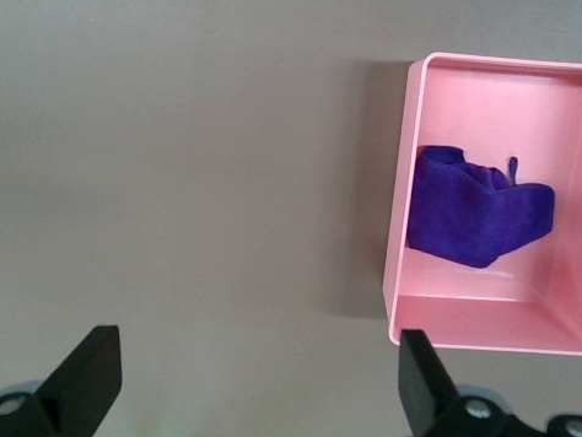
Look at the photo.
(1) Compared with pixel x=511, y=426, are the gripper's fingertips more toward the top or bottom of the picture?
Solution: Top.
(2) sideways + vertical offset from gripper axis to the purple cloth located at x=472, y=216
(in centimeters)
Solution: Right 22.1 cm; down 4.5 cm.
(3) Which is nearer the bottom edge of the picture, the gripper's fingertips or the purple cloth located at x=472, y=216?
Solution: The gripper's fingertips.
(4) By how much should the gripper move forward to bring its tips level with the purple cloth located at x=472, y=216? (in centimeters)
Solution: 38.9 cm.
